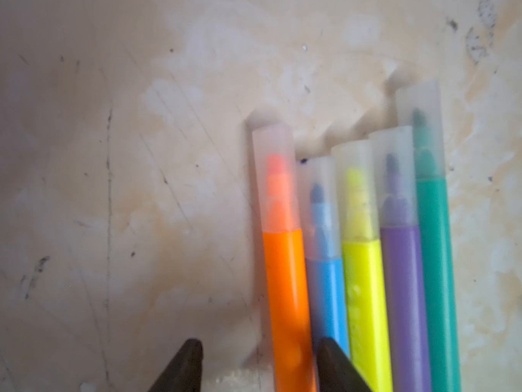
> Sideways move to line up with the orange pen at <286, 298>, please. (Unit: mm)
10 millimeters to the right
> Is the blue pen at <328, 290> located on the left relative to the gripper in this image? (Y/N)
N
> The blue pen at <328, 290> — how far ahead of the fingertips along the approach axis? (Unit: mm)
Around 10 millimeters
> Find the distance between the orange pen at <286, 298> and the camera. (Unit: mm)
Around 94 millimeters
